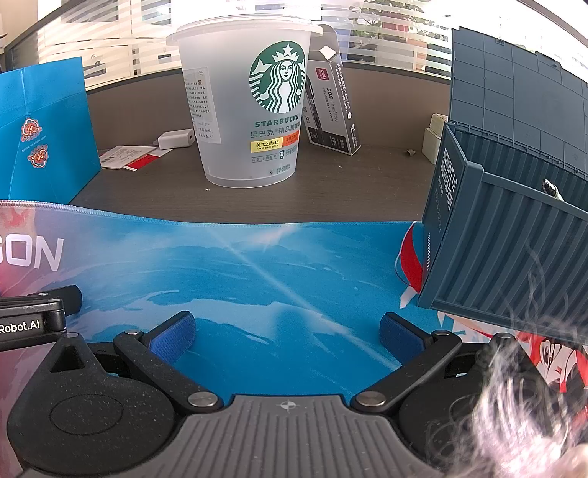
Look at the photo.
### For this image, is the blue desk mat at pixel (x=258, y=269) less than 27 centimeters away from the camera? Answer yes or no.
yes

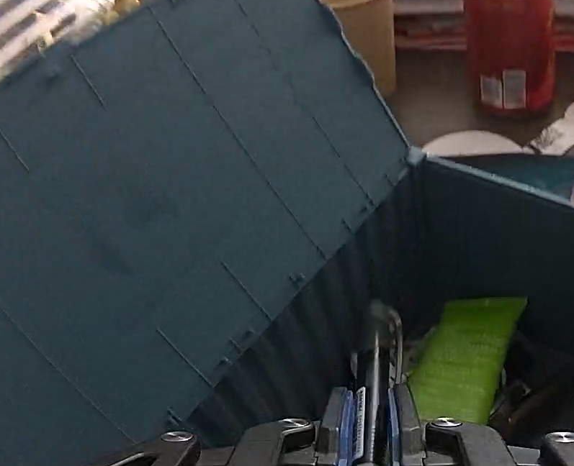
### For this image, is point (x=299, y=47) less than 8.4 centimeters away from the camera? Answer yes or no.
no

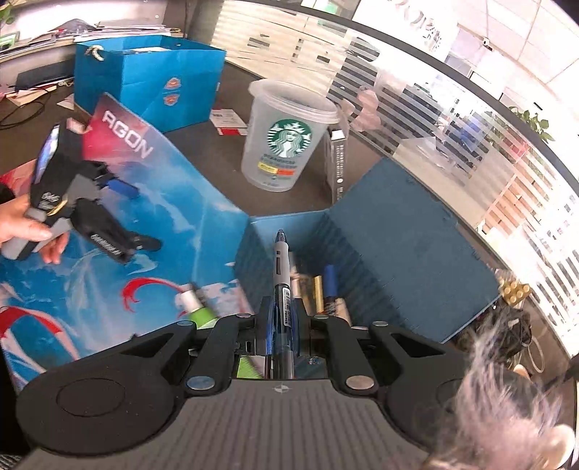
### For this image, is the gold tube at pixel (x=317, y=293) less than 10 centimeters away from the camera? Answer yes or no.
no

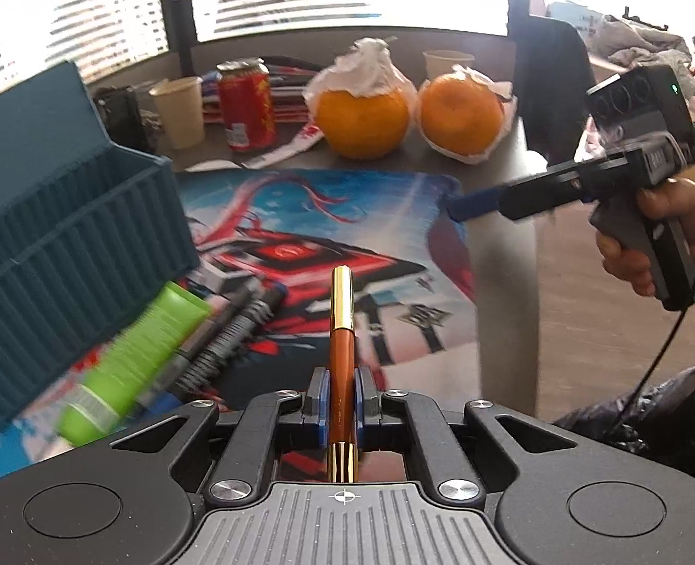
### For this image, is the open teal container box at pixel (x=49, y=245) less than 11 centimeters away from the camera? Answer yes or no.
no

